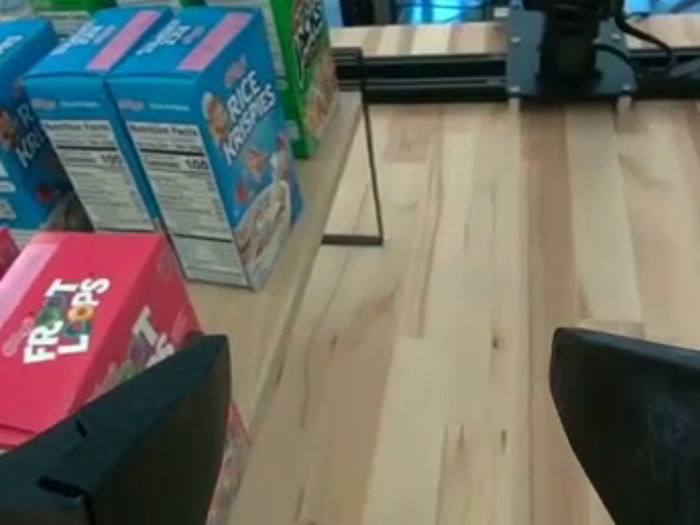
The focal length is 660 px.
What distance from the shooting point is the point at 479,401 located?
1.473 ft

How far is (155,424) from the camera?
2.96 inches

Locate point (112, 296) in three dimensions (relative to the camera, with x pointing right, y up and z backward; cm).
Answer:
(-6.4, -0.9, -17.6)

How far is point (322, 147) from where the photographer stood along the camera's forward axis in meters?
0.427

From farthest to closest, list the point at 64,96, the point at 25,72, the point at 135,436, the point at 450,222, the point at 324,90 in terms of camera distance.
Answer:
1. the point at 450,222
2. the point at 324,90
3. the point at 25,72
4. the point at 64,96
5. the point at 135,436

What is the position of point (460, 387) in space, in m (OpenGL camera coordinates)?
(0.076, -0.086, -0.459)

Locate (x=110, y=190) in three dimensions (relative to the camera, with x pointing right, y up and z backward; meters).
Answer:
(-0.116, 0.035, -0.315)

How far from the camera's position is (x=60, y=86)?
27.9 cm

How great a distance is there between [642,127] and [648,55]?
0.106 meters

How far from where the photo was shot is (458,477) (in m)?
0.412

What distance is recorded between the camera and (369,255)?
1.857ft

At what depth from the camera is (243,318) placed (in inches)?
12.87

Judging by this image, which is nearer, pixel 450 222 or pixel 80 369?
pixel 80 369

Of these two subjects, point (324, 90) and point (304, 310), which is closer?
point (324, 90)

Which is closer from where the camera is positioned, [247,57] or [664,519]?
[664,519]

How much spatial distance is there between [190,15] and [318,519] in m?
0.295

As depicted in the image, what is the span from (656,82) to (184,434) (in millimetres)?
704

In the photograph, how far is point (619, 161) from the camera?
2.017 feet

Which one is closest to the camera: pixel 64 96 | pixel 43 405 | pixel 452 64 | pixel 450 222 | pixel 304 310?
pixel 43 405

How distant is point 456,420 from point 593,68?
0.426m

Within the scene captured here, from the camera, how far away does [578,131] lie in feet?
2.147

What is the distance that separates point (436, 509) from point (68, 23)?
1.191ft

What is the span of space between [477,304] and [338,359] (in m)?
0.115
